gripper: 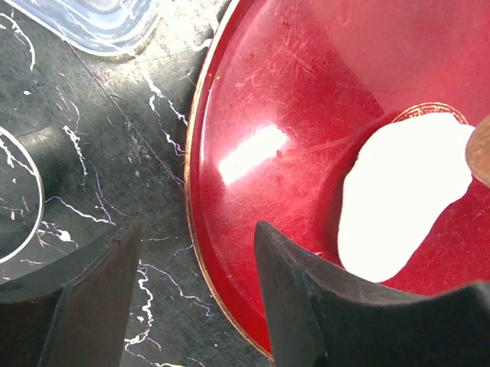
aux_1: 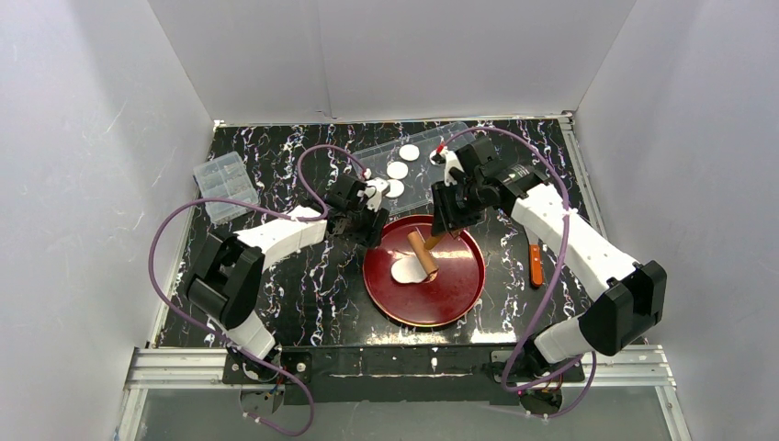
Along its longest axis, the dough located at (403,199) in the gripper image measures 10.4 cm.
